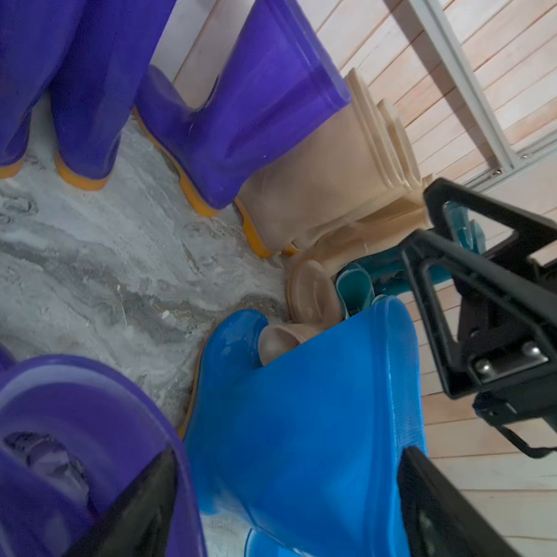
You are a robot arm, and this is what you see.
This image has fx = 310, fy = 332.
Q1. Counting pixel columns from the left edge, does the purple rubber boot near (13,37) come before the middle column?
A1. yes

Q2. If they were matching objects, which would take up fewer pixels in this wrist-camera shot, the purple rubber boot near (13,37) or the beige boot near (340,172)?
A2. the beige boot

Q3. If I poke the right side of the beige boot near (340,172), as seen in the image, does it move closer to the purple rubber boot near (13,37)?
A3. yes

